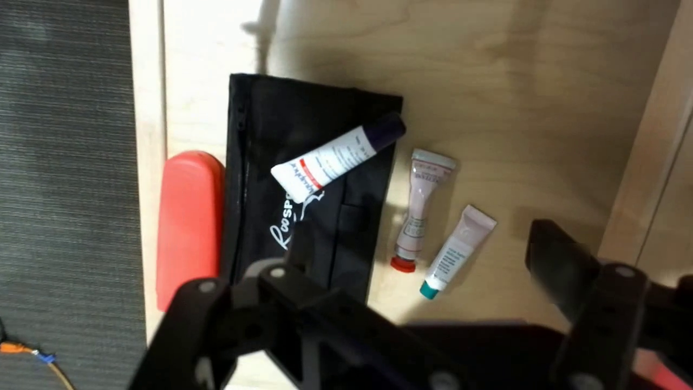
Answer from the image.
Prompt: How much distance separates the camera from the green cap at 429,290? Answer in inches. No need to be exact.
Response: 11

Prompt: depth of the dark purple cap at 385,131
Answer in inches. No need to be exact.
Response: 9

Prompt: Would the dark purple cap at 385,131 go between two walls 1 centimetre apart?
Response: no

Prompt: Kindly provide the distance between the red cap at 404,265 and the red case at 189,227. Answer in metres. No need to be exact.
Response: 0.14

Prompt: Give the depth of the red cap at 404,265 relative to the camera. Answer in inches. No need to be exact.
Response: 10

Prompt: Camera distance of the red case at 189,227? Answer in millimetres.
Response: 256

